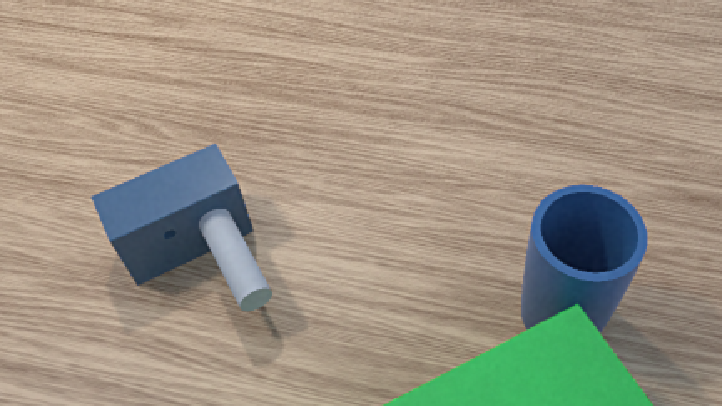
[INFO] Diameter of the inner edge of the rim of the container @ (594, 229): 1.6 inches
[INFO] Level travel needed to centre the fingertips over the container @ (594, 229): 6.5 inches
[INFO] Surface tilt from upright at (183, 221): 0 degrees
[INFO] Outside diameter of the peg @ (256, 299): 0.7 inches
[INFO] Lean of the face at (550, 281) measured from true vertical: 1 degree
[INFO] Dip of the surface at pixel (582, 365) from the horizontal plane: 0 degrees
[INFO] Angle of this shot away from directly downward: 35 degrees
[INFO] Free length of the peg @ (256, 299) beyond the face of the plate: 2.2 inches
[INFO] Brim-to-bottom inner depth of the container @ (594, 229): 2.9 inches
